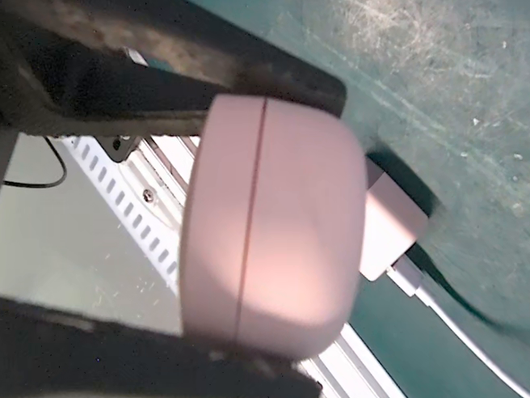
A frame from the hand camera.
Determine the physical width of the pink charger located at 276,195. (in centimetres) Looks like 2.8 centimetres.
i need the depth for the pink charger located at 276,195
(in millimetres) Roughly 82 millimetres.
